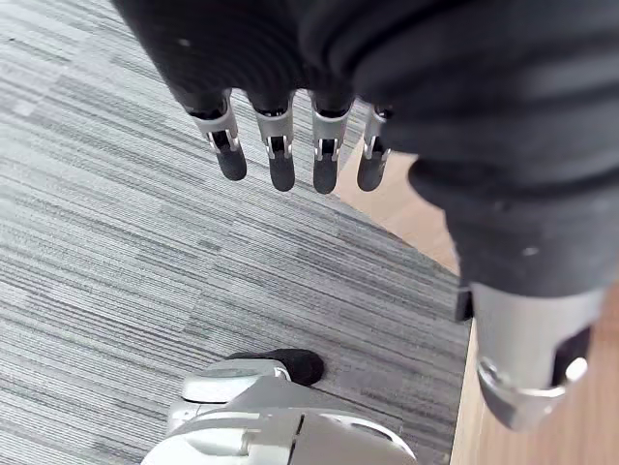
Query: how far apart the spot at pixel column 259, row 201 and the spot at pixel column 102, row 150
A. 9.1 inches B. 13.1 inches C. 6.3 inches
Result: B. 13.1 inches
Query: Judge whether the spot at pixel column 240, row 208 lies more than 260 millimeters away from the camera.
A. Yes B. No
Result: A. Yes
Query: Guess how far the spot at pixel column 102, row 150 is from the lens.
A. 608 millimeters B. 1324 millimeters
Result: A. 608 millimeters
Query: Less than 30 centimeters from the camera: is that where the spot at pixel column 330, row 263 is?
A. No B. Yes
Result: A. No
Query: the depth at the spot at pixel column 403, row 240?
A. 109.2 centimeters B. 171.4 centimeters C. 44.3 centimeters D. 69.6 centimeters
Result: D. 69.6 centimeters
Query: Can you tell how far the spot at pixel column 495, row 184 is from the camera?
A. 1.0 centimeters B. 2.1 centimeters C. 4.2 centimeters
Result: C. 4.2 centimeters
